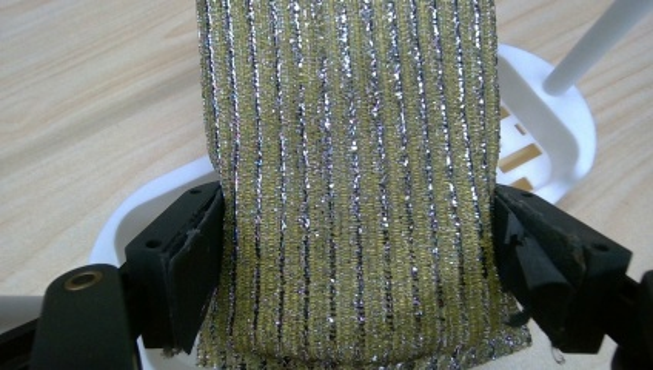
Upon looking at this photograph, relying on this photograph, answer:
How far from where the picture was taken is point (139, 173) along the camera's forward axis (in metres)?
0.14

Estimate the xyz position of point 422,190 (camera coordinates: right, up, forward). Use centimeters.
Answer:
(2.3, -0.1, 8.1)

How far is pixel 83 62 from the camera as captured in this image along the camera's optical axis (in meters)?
0.16

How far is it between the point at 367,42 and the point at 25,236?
0.490 feet

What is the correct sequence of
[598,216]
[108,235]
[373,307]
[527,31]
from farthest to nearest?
[527,31]
[598,216]
[108,235]
[373,307]

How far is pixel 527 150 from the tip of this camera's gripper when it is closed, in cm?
6.4

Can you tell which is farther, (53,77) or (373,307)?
(53,77)

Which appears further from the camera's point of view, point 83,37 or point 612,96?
point 83,37

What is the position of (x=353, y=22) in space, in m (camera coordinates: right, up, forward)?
(0.006, 0.040, 0.081)

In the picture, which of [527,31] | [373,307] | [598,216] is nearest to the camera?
[373,307]

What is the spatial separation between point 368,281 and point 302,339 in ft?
0.07

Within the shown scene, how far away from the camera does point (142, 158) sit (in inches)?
5.53

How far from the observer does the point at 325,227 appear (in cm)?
8.0

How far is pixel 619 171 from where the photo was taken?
0.13 meters

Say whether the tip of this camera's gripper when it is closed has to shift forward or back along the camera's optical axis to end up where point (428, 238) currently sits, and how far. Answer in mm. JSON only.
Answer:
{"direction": "back", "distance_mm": 34}

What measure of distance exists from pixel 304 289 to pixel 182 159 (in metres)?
0.09

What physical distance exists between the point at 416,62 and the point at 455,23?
0.01 meters

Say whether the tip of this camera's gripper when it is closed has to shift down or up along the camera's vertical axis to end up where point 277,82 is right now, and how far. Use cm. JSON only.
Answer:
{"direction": "up", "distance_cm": 3.2}

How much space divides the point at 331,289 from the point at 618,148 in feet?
0.44

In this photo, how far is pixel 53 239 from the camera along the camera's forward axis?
0.429ft

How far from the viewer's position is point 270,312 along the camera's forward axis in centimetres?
7.7

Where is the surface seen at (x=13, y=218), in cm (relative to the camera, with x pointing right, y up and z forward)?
(-12.7, -1.3, 13.4)

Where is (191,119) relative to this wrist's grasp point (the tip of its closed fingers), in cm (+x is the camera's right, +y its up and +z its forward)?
(-6.8, 3.6, 3.2)

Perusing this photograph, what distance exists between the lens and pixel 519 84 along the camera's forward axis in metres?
0.11

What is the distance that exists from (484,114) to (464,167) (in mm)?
14

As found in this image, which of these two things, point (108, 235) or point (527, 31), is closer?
point (108, 235)

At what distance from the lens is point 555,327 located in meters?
0.07
